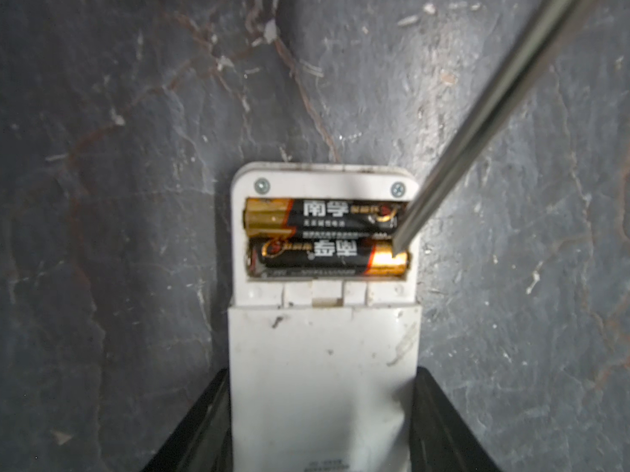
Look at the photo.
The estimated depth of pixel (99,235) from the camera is 3 inches.
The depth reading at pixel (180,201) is 3 inches.
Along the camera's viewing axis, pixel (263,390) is 3 inches out.
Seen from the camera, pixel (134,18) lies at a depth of 3 inches.
